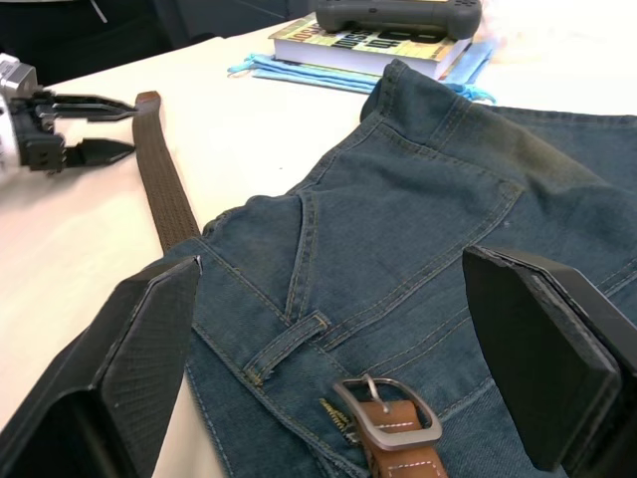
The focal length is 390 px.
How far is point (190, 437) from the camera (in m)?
0.195
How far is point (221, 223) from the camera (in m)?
0.272
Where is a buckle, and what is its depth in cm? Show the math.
Position in the image: (390, 413)
Endpoints: (358, 378), (420, 445)
Size in the image = √((420 − 358)² + (445 − 378)²) = 91 px
Real size ≈ 4.0 cm
Distance = focal length × real size ÷ size in the image = 390 × 4.0 ÷ 91 = 17.1 cm
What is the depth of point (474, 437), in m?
0.170
